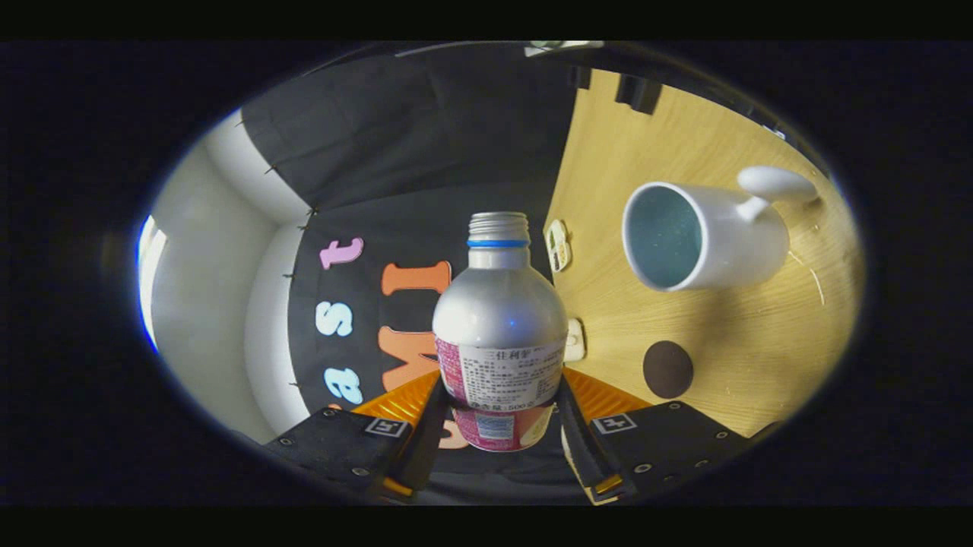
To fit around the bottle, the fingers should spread 0.058 metres.
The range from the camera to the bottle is 0.092 metres.
